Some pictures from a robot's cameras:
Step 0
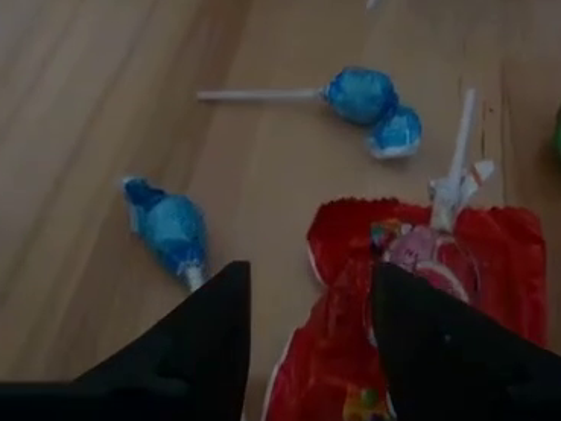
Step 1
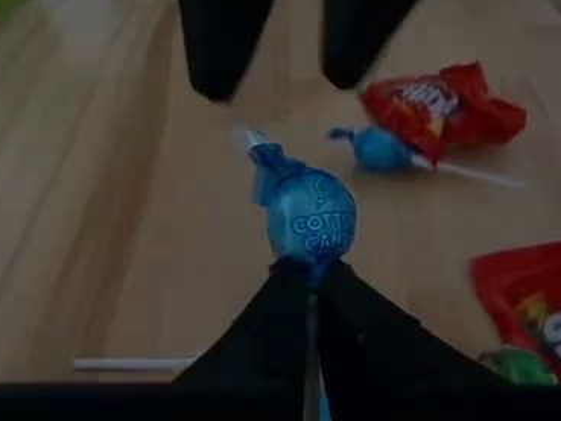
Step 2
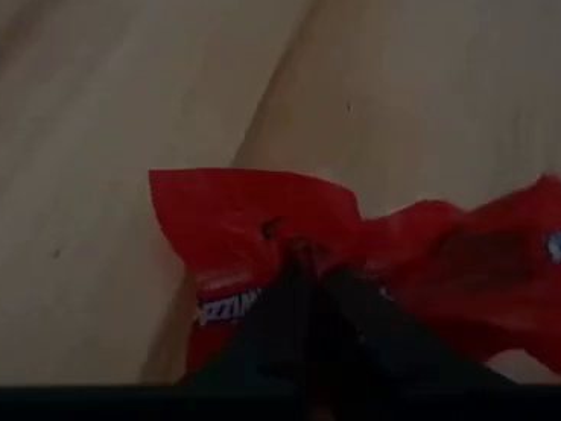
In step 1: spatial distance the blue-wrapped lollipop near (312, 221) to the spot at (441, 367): 46 millimeters
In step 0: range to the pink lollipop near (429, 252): 129 millimeters
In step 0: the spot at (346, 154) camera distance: 178 millimeters
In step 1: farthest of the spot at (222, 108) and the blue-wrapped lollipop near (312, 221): the spot at (222, 108)
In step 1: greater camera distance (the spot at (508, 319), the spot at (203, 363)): the spot at (508, 319)
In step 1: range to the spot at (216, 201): 224 millimeters
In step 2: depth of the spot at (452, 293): 111 millimeters
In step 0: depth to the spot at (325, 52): 209 millimeters
